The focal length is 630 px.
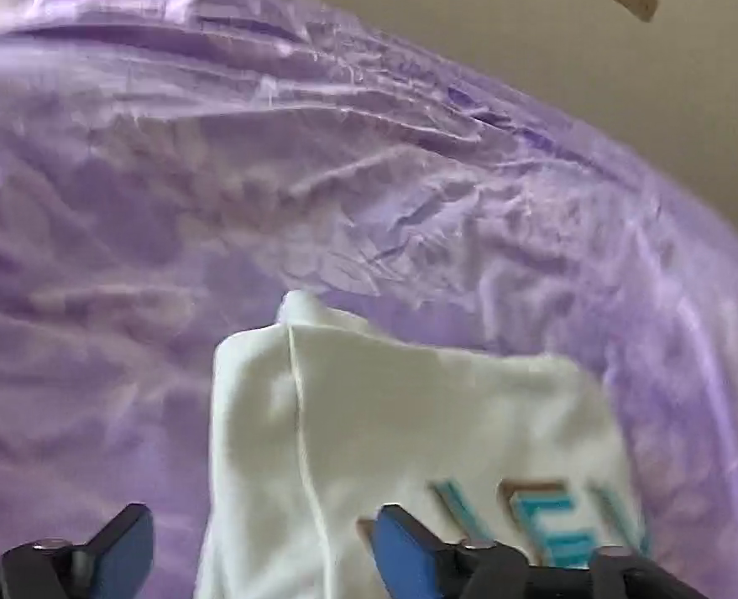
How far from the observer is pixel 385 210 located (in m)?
0.482

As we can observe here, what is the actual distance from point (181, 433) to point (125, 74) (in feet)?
1.007

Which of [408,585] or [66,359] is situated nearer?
[408,585]

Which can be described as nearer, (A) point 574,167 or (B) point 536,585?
(B) point 536,585

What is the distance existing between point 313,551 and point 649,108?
213.8 cm

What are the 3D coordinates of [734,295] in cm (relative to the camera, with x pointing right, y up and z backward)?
(54.5, 2.0, -81.7)

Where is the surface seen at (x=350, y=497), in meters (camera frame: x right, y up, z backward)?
(-0.006, -0.073, -0.225)

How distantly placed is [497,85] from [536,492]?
3.220 ft

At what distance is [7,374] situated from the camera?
8.50 inches

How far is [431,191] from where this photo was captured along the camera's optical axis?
55.7 cm

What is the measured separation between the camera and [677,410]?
489 mm

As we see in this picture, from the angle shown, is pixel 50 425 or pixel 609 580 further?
pixel 50 425

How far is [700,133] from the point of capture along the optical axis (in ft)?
6.551

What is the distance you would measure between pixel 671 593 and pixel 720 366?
0.622 meters

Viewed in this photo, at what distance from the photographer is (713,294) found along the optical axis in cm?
78.3

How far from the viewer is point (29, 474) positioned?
0.631 feet

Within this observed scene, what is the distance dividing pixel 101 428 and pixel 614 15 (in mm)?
2030

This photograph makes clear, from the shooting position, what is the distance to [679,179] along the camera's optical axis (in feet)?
6.848

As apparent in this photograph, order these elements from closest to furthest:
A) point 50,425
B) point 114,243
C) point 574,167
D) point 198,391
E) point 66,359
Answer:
point 50,425
point 66,359
point 198,391
point 114,243
point 574,167

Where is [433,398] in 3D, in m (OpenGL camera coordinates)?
(0.031, -0.046, -0.293)

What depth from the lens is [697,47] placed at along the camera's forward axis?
5.981ft

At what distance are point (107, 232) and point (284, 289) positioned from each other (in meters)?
0.104

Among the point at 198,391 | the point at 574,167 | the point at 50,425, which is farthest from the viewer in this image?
the point at 574,167
